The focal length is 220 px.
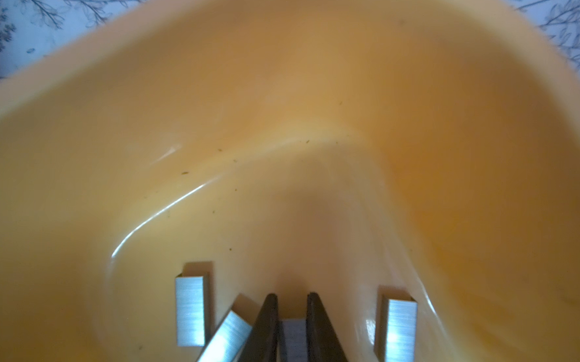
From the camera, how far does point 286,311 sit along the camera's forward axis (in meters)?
0.097

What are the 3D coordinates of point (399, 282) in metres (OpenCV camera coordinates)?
(0.048, 0.041, 0.095)

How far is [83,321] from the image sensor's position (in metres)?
0.091

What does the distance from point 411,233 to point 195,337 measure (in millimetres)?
100

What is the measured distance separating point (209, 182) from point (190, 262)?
0.035m

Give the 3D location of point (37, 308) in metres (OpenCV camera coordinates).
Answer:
(-0.088, 0.042, 0.078)

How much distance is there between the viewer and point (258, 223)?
99mm

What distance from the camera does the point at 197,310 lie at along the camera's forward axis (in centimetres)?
9.3

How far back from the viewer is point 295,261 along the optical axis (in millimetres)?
98

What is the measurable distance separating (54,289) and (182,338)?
0.049m

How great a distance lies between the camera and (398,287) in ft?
0.310

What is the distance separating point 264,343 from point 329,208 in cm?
5.3

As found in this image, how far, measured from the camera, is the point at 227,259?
99mm

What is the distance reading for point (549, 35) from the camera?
10.0cm

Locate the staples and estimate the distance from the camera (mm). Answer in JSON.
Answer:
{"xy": [399, 333], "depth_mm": 89}

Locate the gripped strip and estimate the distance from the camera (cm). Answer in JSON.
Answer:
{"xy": [293, 344], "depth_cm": 9.0}
